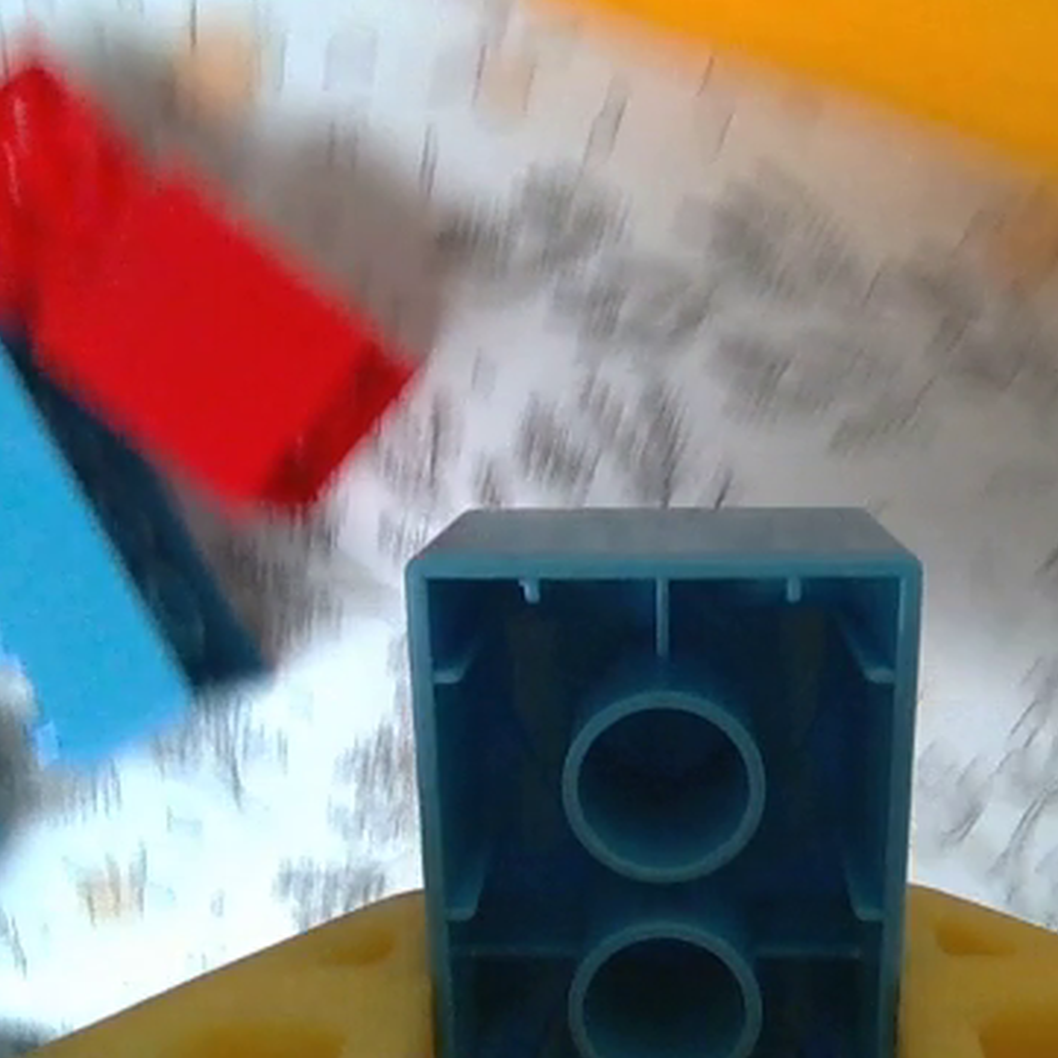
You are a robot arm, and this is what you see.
Q1. In the image, which direction should the square red plastic brick at pixel x=197, y=338 be nudged to increase its distance from the blue brick at pixel x=666, y=701, right or left? Return JSON.
A1. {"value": "left"}

Q2. Which side of the square red plastic brick at pixel x=197, y=338 needs a block so the blue brick at pixel x=666, y=701 can't slide sideways into it, left or right, from the camera's view? Return JSON.
A2. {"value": "right"}

Q3. In a Cartesian frame with y pointing up over the image, would subtracting the y of the square red plastic brick at pixel x=197, y=338 from the y of the blue brick at pixel x=666, y=701 give a positive or negative number? Return JSON.
A3. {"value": "negative"}

Q4. In a top-to-bottom list of what's in the photo, would the blue brick at pixel x=666, y=701 be placed after the square red plastic brick at pixel x=197, y=338? Return JSON.
A4. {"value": "yes"}

